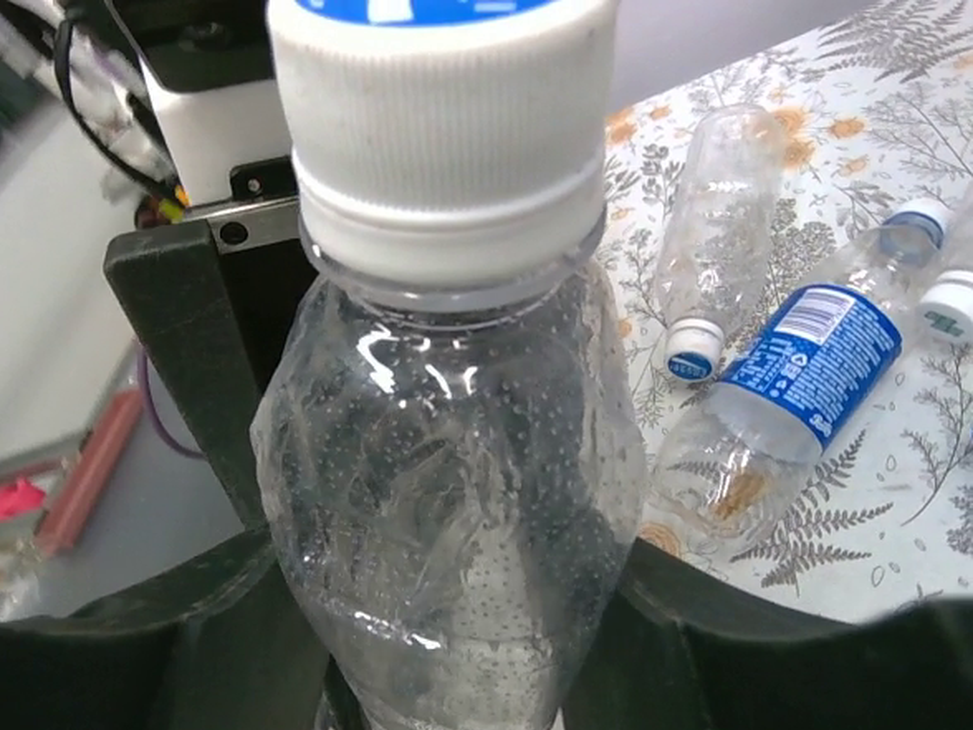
sideways move needed to align with the blue-labelled bottle @ <738, 456>, in inches?
Answer:
Right: 6.3 in
How far ahead of the fingertips is the blue-labelled bottle @ <738, 456>, measured along the gripper's pointing direction, in inches?
Answer:
4.8 in
Give me the fingertip distance to the white cap @ <445, 120>. (Unit: inches)
Answer:
4.1 in
